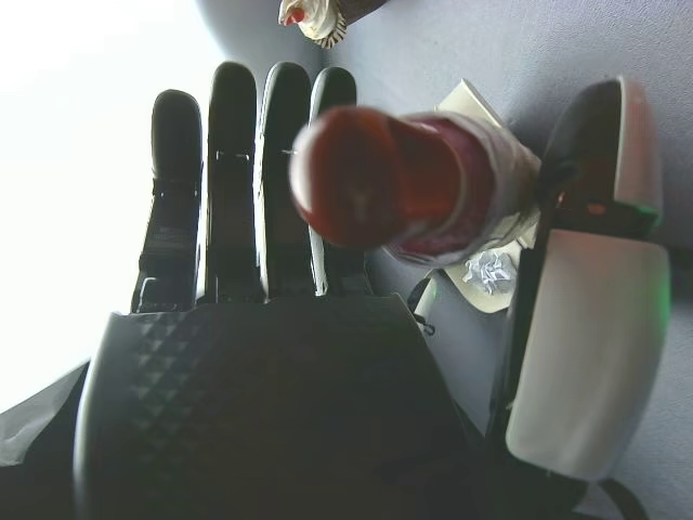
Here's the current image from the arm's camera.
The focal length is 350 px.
Q1. Tell me the distance from the viewpoint to point (326,25). In millimeters, please.
A1. 240 mm.

